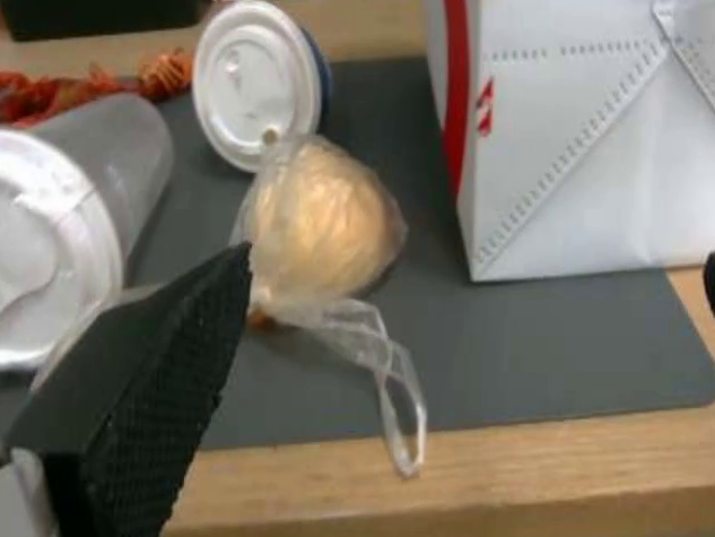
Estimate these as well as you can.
Estimate the camera's range to point (602, 171).
~26.5 centimeters
Point (401, 467) and point (647, 300): which of them is farther from the lens?
Point (647, 300)
how far away is point (688, 413) from the camera in this shot
~22.0 centimeters
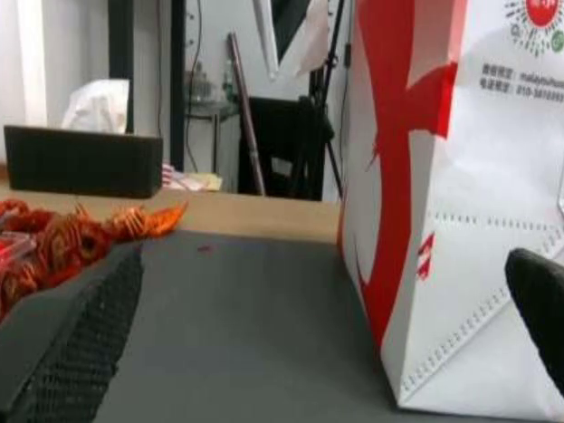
Estimate the camera's range to point (14, 255).
~38.7 centimeters
Point (19, 347) and point (412, 379): which of them is farther from the lens?
Point (412, 379)
how far away is point (100, 309) from the camera in this shot
~9.6 centimeters
